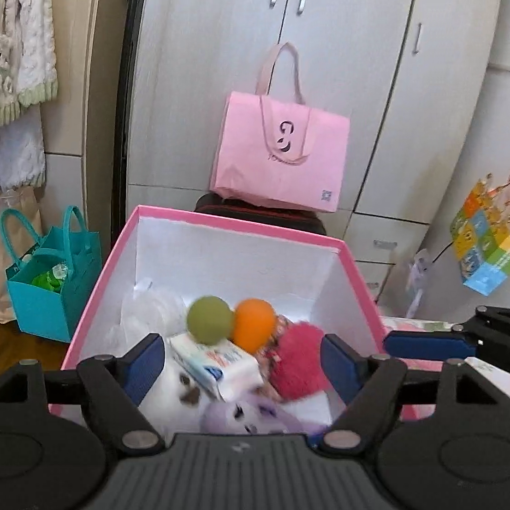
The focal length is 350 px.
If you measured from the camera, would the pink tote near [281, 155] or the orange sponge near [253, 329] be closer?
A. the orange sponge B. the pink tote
A. the orange sponge
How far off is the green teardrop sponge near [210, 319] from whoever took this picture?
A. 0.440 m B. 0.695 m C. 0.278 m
C. 0.278 m
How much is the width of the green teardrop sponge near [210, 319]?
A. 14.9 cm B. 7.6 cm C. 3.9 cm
C. 3.9 cm
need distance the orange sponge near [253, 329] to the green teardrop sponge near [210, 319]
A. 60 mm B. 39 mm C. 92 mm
B. 39 mm
